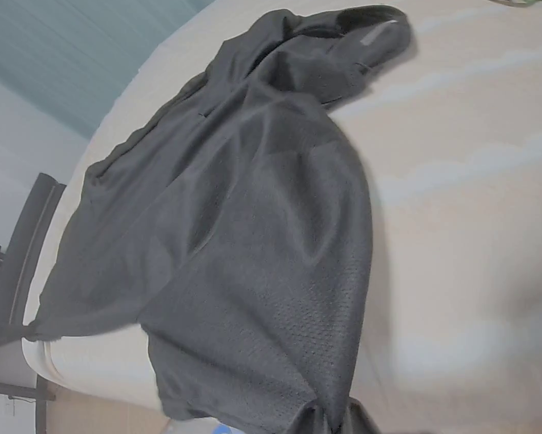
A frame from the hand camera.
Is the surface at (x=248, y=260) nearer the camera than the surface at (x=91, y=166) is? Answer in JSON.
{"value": true}
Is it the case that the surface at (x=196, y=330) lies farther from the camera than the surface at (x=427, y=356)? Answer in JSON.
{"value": true}
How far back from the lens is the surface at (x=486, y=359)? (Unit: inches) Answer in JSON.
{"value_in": 2.7}
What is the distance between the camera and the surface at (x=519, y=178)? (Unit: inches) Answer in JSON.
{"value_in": 3.3}
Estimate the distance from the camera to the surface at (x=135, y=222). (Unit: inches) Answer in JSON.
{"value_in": 9.8}
